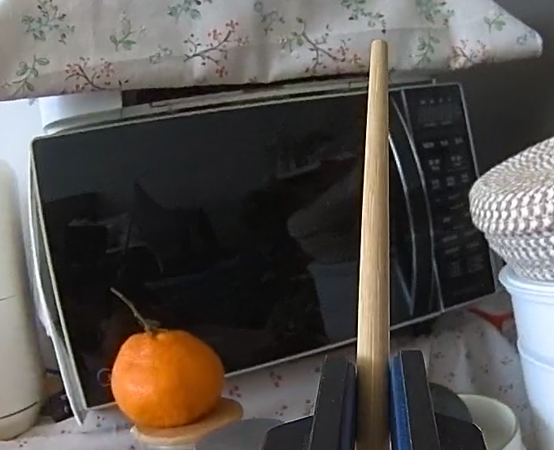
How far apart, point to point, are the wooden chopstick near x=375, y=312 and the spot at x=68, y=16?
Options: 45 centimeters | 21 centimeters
45 centimeters
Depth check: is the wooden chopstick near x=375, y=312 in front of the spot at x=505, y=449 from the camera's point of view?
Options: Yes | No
Yes
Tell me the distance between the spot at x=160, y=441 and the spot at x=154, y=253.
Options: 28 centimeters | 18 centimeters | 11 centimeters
18 centimeters
